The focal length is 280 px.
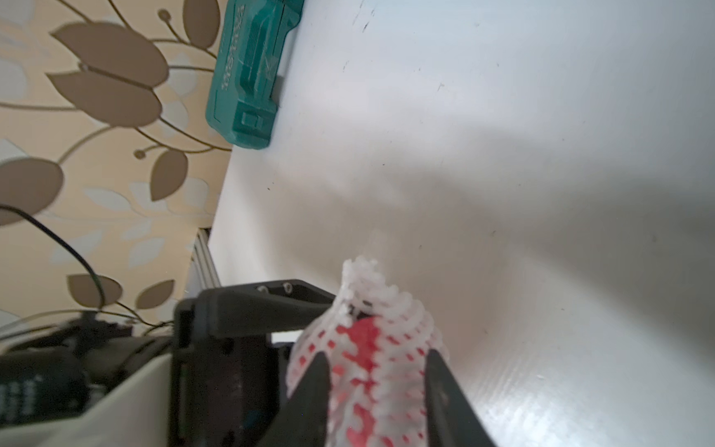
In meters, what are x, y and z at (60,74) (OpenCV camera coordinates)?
(-0.460, -0.215, 0.444)

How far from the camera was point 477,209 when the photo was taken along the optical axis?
0.534 ft

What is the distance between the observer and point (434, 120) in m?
0.189

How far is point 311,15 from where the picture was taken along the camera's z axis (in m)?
0.328

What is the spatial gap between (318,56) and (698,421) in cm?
36.5

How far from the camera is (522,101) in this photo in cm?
14.7

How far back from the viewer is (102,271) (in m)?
0.621

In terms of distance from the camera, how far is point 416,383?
0.109 m

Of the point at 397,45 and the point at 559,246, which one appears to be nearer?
the point at 559,246

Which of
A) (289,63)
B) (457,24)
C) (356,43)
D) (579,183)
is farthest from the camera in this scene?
(289,63)

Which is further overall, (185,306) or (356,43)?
(356,43)

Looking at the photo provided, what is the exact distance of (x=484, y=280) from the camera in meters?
0.158

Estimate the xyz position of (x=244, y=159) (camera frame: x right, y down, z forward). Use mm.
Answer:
(-181, -98, 455)

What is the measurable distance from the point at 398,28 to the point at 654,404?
25.8cm

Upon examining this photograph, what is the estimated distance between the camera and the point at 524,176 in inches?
5.68

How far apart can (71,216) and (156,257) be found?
0.543 feet

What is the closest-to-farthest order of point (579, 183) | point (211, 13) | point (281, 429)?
point (281, 429), point (579, 183), point (211, 13)

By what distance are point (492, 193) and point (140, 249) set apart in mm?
737

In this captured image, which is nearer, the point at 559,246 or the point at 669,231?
the point at 669,231

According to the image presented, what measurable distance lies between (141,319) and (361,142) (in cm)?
78.8

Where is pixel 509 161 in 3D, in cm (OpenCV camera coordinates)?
(8.6, -3.3, 15.0)

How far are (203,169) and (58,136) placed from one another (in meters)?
0.213

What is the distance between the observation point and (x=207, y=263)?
23.19 inches
